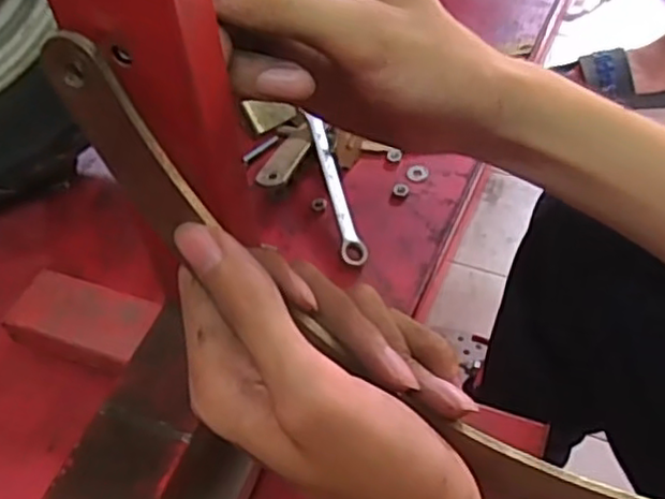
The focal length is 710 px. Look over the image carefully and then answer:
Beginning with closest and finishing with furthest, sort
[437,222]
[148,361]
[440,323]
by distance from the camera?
[148,361], [437,222], [440,323]

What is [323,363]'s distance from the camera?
0.19 m

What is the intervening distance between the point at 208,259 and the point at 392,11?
9.9cm

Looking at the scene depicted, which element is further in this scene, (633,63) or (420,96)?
(633,63)

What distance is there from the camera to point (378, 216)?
46.2 cm

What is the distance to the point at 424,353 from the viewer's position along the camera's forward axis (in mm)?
240

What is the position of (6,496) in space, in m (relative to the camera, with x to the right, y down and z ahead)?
(-0.166, 0.126, 0.359)

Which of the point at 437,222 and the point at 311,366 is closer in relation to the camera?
the point at 311,366

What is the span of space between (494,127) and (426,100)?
4.0 cm

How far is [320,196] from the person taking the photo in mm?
478

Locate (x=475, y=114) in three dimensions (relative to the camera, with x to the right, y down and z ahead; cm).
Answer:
(5.1, -4.8, 25.7)

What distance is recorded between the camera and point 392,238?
0.46 metres

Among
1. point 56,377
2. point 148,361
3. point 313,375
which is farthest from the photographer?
point 56,377

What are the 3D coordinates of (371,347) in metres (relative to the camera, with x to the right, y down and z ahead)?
(0.012, 0.031, 0.222)

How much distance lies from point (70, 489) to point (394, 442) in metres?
0.12

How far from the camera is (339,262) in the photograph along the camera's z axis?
44.0 cm

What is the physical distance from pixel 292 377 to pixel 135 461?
9.3cm

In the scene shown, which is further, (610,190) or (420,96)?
(610,190)

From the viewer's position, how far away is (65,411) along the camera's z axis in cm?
38.7

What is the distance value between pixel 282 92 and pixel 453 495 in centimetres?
13.4

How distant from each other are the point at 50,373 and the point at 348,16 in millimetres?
280

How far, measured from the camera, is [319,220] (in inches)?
18.37

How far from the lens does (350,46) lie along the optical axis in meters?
0.23
